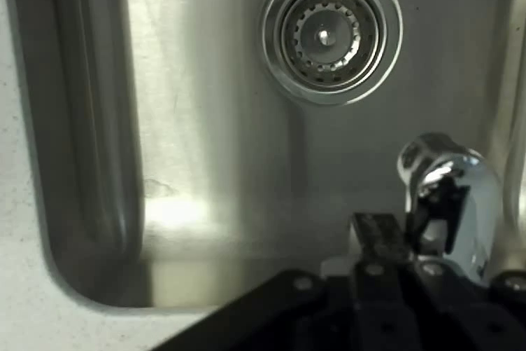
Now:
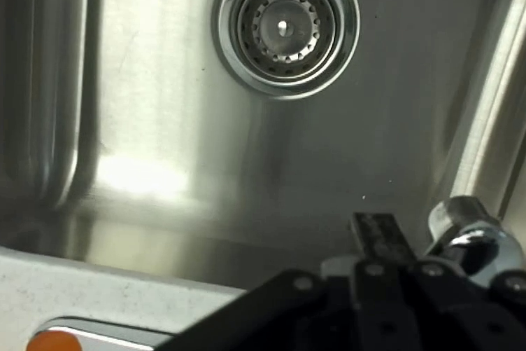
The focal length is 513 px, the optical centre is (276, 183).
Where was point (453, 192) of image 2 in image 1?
[524, 166]
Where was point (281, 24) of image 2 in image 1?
[322, 33]
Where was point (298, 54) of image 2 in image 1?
[342, 60]
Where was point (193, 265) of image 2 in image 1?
hidden
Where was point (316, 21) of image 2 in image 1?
[355, 24]
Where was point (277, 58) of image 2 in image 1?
[322, 68]
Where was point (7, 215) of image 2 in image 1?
[103, 274]
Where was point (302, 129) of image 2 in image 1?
[362, 132]
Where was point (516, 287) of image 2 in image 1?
on the gripper
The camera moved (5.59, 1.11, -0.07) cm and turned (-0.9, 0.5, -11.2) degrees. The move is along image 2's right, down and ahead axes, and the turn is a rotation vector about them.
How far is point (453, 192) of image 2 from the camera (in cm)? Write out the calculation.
In image 1: (524, 166)
Lens distortion: small
With the camera's turn undone = (524, 166) rotated by (0.9, -0.5, 11.2) degrees = (518, 206)
Disparity in x = 518 - 453 = 65 px
Pixels from centre = 518 - 276 = 242 px
Depth = (focal length * move right - pixels from centre * move ahead) / disparity = (513 * 5.59 - 242 * (-0.07)) / 65 = (2867.67 - (-16.94)) / 65 = 2884.61 / 65 = 44.4 cm
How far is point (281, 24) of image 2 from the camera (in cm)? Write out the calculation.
In image 1: (322, 33)
Lens distortion: small
With the camera's turn undone = (322, 33) rotated by (0.9, -0.5, 11.2) degrees = (347, 36)
Disparity in x = 347 - 281 = 66 px
Pixels from centre = 347 - 276 = 71 px
Depth = (focal length * move right - pixels from centre * move ahead) / disparity = (513 * 5.59 - 71 * (-0.07)) / 66 = (2867.67 - (-4.97)) / 66 = 2872.64 / 66 = 43.5 cm
